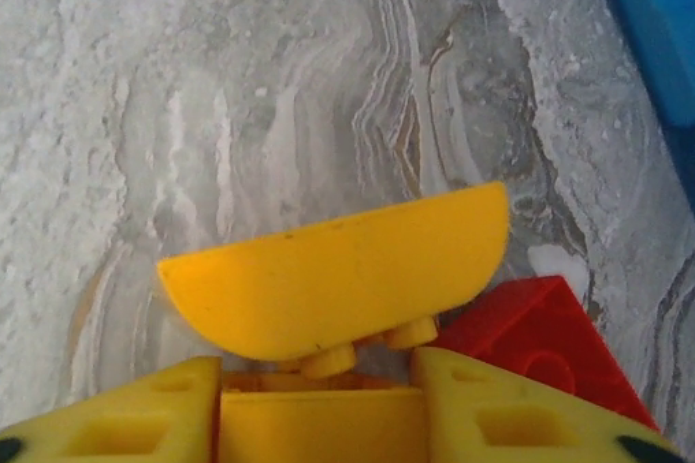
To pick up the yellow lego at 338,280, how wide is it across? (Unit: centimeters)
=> 1.9 cm
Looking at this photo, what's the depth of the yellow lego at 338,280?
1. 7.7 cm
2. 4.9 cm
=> 1
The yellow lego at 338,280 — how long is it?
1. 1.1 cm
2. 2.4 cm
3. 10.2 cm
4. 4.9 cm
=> 4
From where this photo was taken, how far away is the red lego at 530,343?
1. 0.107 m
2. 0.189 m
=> 1
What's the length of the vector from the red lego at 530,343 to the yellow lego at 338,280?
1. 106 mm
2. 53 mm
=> 2
